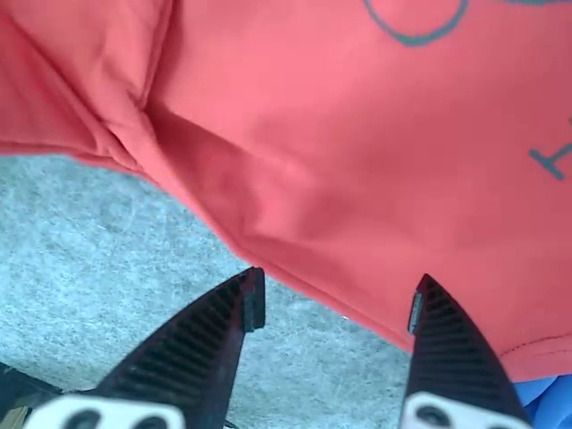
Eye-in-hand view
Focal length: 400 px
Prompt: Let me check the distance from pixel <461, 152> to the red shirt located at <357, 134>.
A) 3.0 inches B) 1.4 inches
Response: B

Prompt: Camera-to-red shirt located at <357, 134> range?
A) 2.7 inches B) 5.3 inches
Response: B

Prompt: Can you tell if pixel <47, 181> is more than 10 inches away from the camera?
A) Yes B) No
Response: B

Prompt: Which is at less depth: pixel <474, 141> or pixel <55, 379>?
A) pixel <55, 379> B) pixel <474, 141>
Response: B

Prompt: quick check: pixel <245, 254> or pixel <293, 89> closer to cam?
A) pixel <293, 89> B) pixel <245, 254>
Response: A

